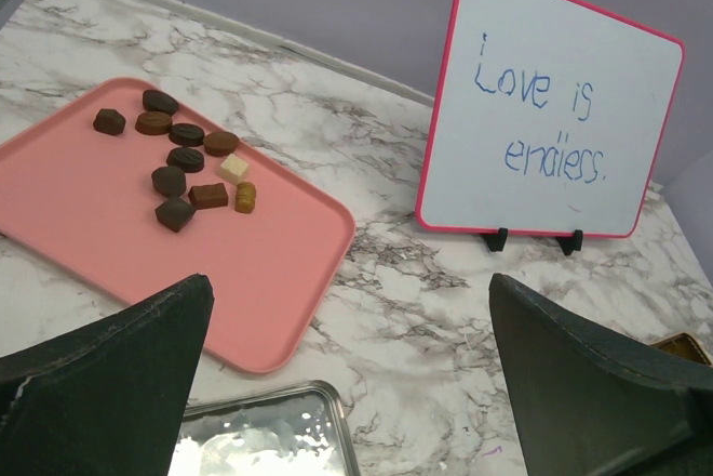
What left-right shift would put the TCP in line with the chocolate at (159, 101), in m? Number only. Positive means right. -0.21
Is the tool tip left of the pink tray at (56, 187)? nope
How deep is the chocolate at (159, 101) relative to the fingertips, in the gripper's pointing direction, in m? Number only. 0.34
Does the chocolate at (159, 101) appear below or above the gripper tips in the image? above
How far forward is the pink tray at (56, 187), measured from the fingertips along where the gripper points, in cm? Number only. 21
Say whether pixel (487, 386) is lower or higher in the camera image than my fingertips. lower
